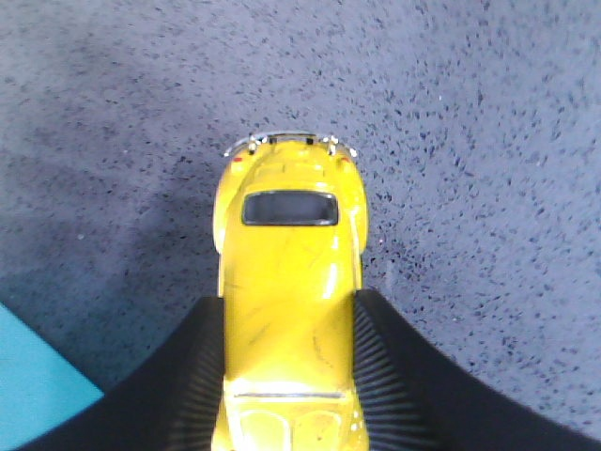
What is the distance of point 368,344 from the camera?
97mm

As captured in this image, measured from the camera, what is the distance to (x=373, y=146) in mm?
230

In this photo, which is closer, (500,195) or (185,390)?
(185,390)

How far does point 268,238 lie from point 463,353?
0.145m

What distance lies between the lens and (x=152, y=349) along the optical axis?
0.247 m

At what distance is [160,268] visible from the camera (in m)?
0.249

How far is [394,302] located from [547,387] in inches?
2.95

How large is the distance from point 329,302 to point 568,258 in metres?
0.150

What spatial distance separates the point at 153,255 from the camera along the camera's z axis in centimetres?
25.0

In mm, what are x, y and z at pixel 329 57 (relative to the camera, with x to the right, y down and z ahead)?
(14, -75, 236)

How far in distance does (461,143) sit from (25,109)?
0.799ft

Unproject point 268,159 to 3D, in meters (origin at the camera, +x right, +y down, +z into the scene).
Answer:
(-0.009, -0.013, 0.127)

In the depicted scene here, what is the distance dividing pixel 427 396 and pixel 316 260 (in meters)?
0.048

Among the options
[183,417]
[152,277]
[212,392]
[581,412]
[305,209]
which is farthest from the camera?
[152,277]

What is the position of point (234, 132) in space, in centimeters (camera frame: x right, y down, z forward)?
(-3.6, -3.9, 24.6)

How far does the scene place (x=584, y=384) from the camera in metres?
0.204

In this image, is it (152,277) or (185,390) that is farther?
(152,277)

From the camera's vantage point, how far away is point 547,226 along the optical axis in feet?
0.692

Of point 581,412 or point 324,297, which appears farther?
point 581,412

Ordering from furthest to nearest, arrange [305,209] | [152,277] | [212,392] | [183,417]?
1. [152,277]
2. [305,209]
3. [212,392]
4. [183,417]

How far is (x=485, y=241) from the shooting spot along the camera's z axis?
0.709 ft

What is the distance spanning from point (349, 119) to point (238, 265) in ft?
0.458

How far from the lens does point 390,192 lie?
8.92 inches
